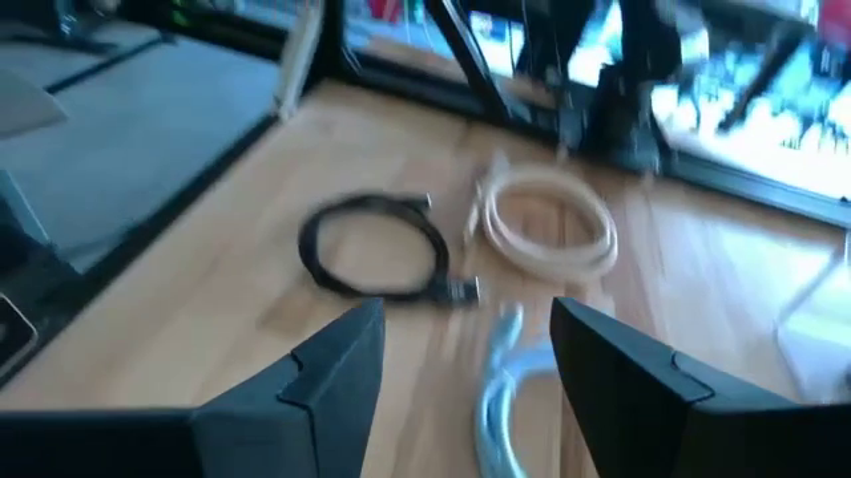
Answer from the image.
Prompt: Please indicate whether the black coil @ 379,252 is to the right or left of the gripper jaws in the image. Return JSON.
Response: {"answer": "left"}

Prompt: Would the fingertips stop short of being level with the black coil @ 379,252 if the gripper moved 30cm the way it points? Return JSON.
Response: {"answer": false}

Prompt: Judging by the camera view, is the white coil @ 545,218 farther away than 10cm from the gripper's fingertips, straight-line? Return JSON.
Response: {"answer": true}

